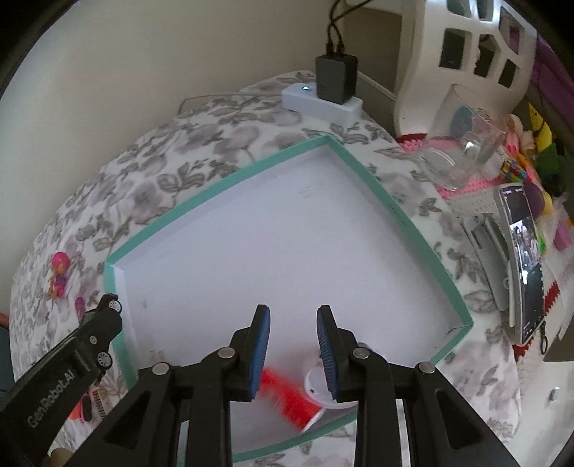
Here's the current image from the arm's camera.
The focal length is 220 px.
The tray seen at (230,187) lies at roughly 21 centimetres from the camera.
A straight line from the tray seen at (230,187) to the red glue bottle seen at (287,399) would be 20 centimetres long.
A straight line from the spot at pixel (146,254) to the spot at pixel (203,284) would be 9 centimetres long.
